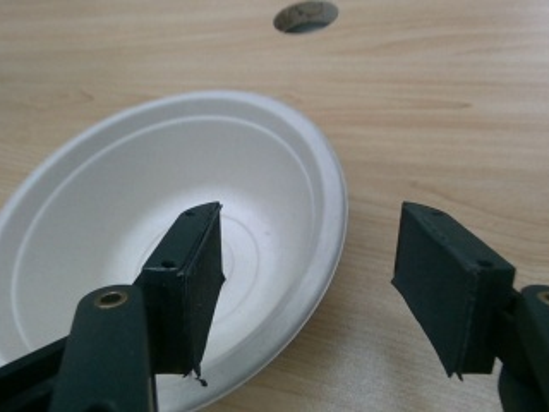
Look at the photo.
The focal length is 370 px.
Q1. Which one is more distant from the lens: point (229, 289) or point (232, 52)?
A1. Probably point (232, 52).

Q2. From the camera, how far is the white paper bowl at (129, 213)?
A2. The white paper bowl at (129, 213) sits about 17.7 cm away.

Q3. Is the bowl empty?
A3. Yes, it is empty.

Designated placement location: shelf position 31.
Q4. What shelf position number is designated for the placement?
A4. Shelf position 31.

Q5. Estimate depth: point (158, 191).
A5. Point (158, 191) sits about 18.1 cm away.

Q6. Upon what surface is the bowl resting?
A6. On the wooden-look table.

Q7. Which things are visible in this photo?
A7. A white bowl, a pair of black gripper fingers and a wooden-look table with a round hole are visible.

